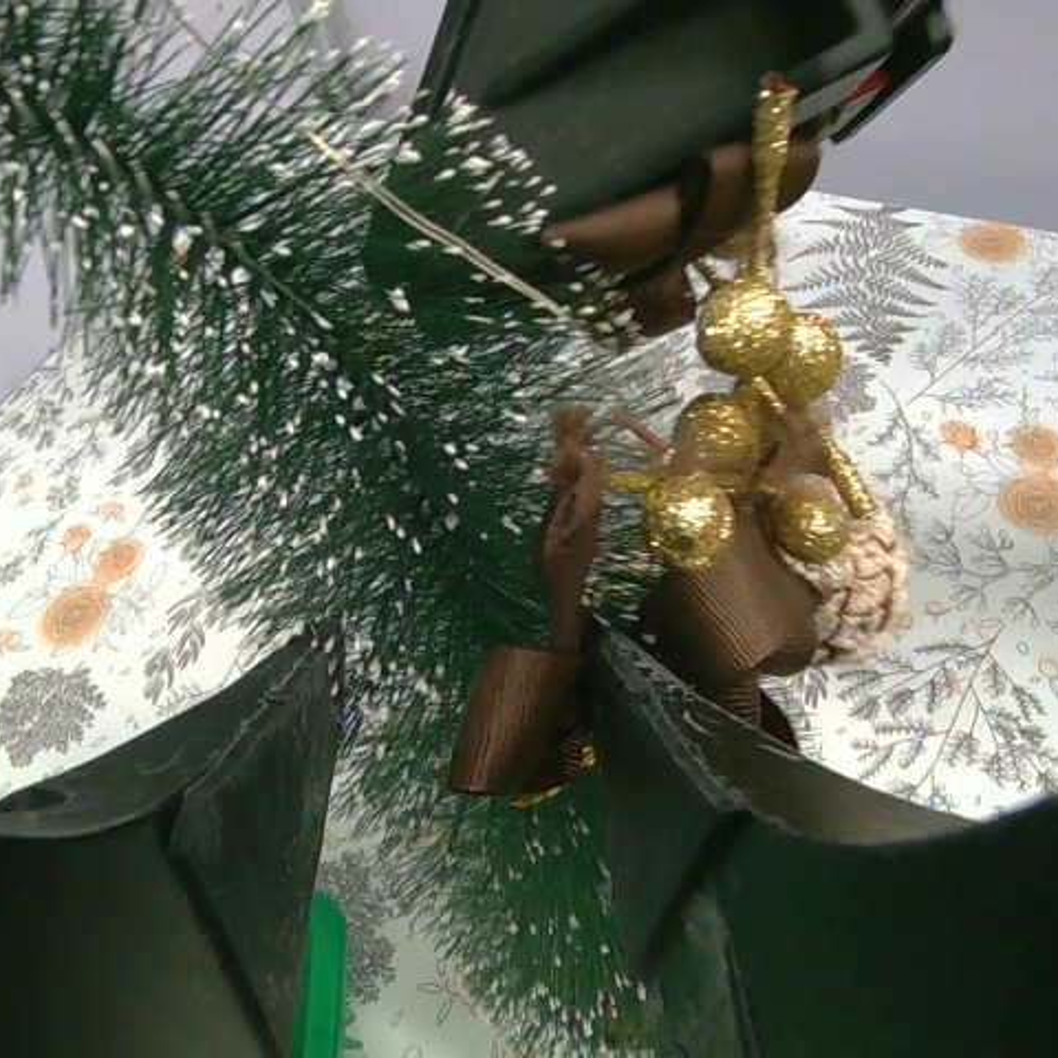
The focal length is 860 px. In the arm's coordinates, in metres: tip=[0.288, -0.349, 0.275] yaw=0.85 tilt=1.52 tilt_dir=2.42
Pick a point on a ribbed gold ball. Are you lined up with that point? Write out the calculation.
Ribbed gold ball: at (810, 373)
Spot straight below the gripper: (557, 961)
Offset right in the image ≈ 0.061 m
Offset up in the image ≈ 0.032 m
Image right, in the arm's axes = (cos(yaw), sin(yaw)) = (cos(0.85), sin(0.85)) = (0.660, 0.751)
Image up, in the arm's axes = (-sin(yaw), cos(yaw)) = (-0.751, 0.660)
Move = offset right * image right + offset up * image up = 0.061 * (0.660, 0.751) + 0.032 * (-0.751, 0.660) = (0.016, 0.067) m
New position = tip + move = (0.288, -0.349) + (0.016, 0.067) = (0.304, -0.282) m
Length of the move = sqrt(0.016^2 + 0.067^2) = 0.069 m
Lined up (within 0.02 m)? 0.069 >= 0.02, so no
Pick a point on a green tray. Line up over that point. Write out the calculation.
Green tray: at (325, 968)
Spot straight below the gripper: (557, 961)
Offset right in the image ≈ -0.081 m
Offset up in the image ≈ -0.012 m
Image right, in the arm's axes = (cos(yaw), sin(yaw)) = (cos(0.85), sin(0.85)) = (0.660, 0.751)
Image up, in the arm's axes = (-sin(yaw), cos(yaw)) = (-0.751, 0.660)
Move = offset right * image right + offset up * image up = -0.081 * (0.660, 0.751) + (-0.012) * (-0.751, 0.660) = (-0.044, -0.069) m
New position = tip + move = (0.288, -0.349) + (-0.044, -0.069) = (0.244, -0.418) m
Length of the move = sqrt((-0.044)^2 + (-0.069)^2) = 0.082 m
Lined up to begin with (within 0.02 m)? 0.082 >= 0.02, so no
